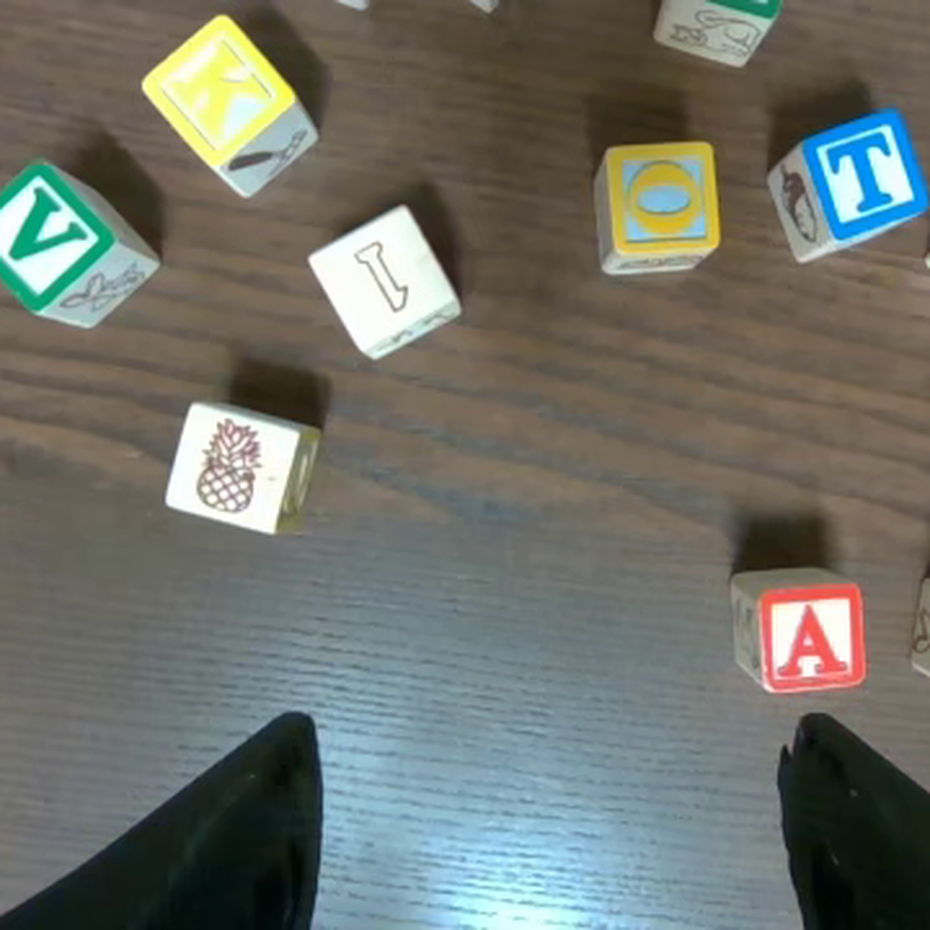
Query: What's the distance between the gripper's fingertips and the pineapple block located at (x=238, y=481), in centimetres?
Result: 16
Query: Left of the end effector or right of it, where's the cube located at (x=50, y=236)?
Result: left
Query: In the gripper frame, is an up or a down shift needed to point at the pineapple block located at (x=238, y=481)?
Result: down
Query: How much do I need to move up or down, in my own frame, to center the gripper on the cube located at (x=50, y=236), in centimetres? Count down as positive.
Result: -3
